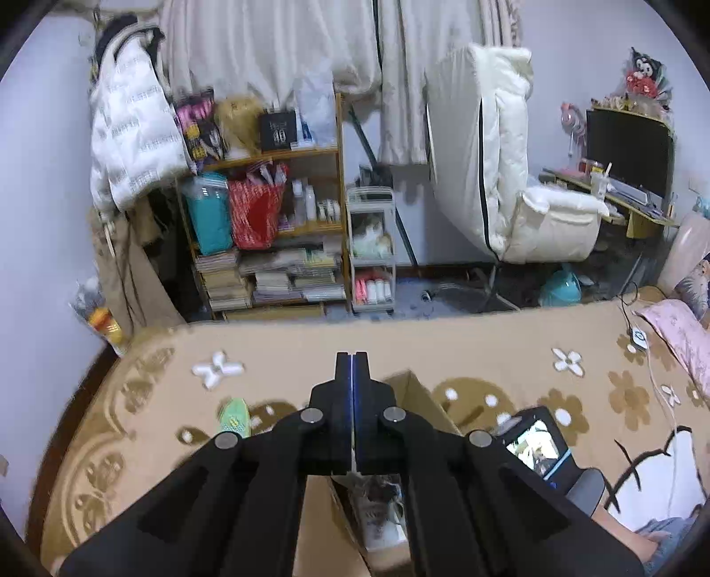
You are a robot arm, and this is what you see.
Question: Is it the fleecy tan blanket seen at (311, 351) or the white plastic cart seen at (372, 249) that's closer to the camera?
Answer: The fleecy tan blanket

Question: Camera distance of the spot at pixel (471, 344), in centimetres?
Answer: 51.7 cm

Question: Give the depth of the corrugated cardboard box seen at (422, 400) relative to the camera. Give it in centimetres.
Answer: 31.6 cm

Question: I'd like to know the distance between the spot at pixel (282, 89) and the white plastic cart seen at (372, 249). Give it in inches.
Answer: 31.2 in

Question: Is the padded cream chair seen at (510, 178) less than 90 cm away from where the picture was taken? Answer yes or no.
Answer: Yes

